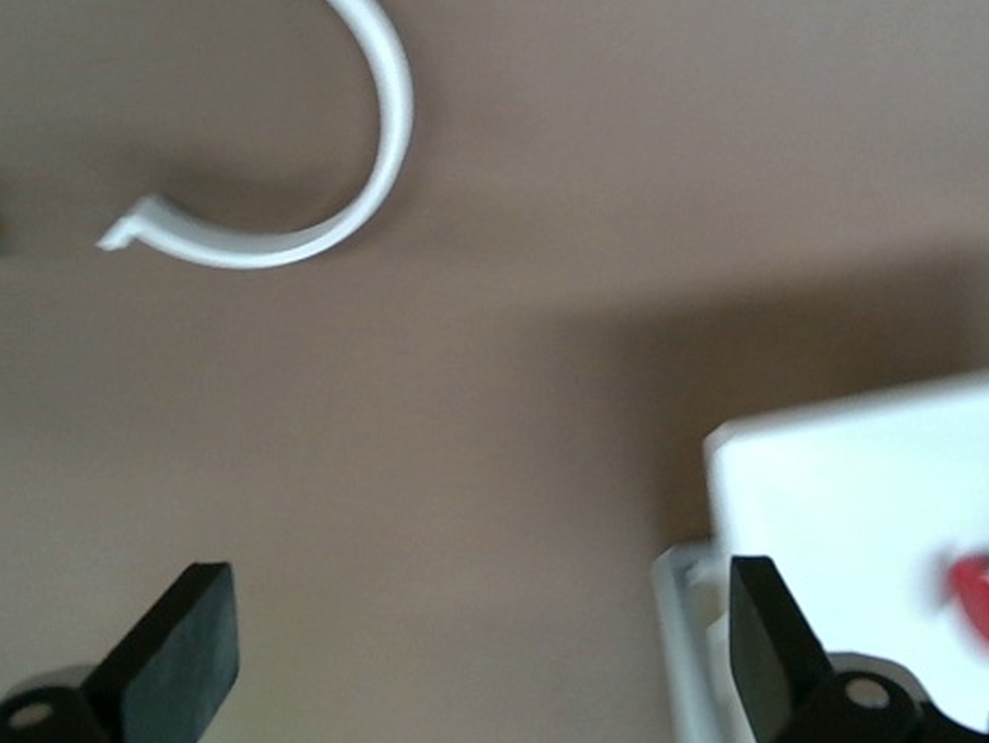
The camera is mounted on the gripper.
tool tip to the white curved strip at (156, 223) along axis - 25.7 centimetres
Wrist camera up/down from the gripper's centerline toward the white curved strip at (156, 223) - up
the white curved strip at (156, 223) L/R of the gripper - left
